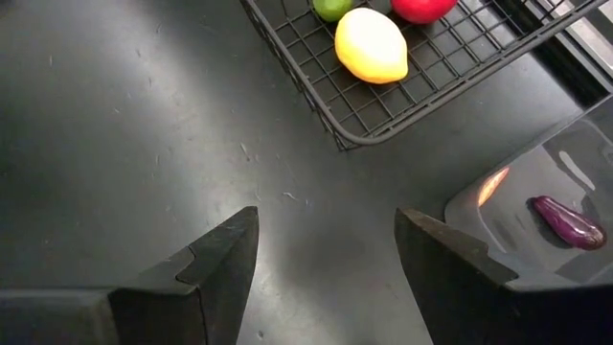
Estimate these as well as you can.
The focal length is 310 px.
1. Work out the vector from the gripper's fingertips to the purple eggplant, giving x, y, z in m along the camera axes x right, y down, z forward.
[0.217, 0.026, 0.159]
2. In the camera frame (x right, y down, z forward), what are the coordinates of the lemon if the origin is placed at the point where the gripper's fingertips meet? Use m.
[0.050, -0.131, 0.169]
